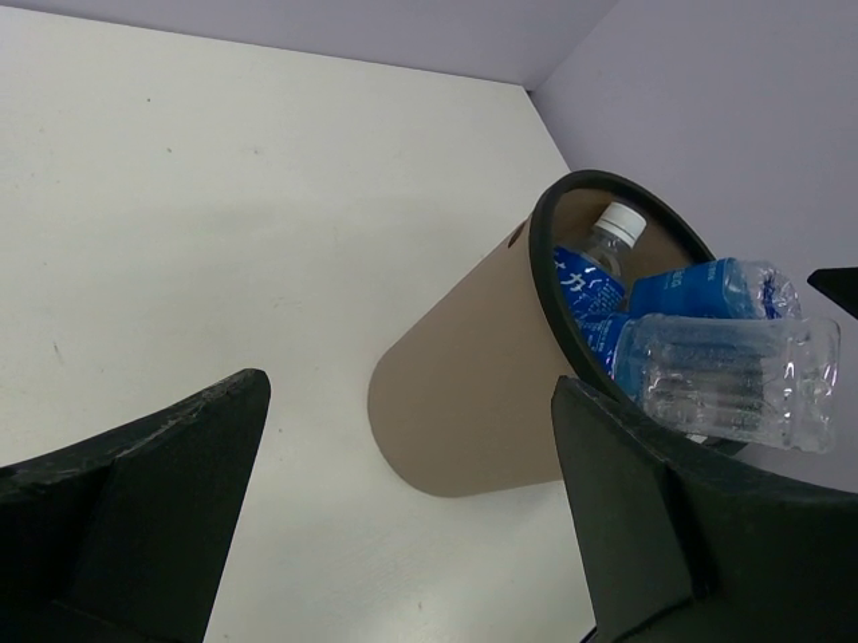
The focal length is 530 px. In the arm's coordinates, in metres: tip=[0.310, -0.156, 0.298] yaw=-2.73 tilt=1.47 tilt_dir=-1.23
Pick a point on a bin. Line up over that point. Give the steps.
Bin: pixel (463, 387)
Going straight down, the gripper lands at: (196, 540)
Error right in the image ≈ 0.117 m
Error up in the image ≈ 0.084 m
Image right, in the arm's axes = (cos(yaw), sin(yaw)) = (cos(-2.73), sin(-2.73)) = (-0.916, -0.400)
Image up, in the arm's axes = (-sin(yaw), cos(yaw)) = (0.400, -0.916)
Move = error right * image right + error up * image up = 0.117 * (-0.916, -0.400) + 0.084 * (0.400, -0.916) = (-0.074, -0.124) m
Goal = tip + move = (0.310, -0.156) + (-0.074, -0.124) = (0.236, -0.280) m
Distance to move = sqrt((-0.074)^2 + (-0.124)^2) = 0.144 m
Lined up before the move (within 0.02 m)? 0.144 >= 0.02, so no
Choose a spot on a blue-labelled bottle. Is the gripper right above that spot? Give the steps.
Blue-labelled bottle: pixel (725, 288)
Going straight down, the gripper lands at: (196, 540)
Error right in the image ≈ 0.218 m
Error up in the image ≈ 0.122 m
Image right, in the arm's axes = (cos(yaw), sin(yaw)) = (cos(-2.73), sin(-2.73)) = (-0.916, -0.400)
Image up, in the arm's axes = (-sin(yaw), cos(yaw)) = (0.400, -0.916)
Move = error right * image right + error up * image up = 0.218 * (-0.916, -0.400) + 0.122 * (0.400, -0.916) = (-0.151, -0.199) m
Goal = tip + move = (0.310, -0.156) + (-0.151, -0.199) = (0.159, -0.355) m
Distance to move = sqrt((-0.151)^2 + (-0.199)^2) = 0.250 m
Lined up (within 0.02 m)? 0.250 >= 0.02, so no
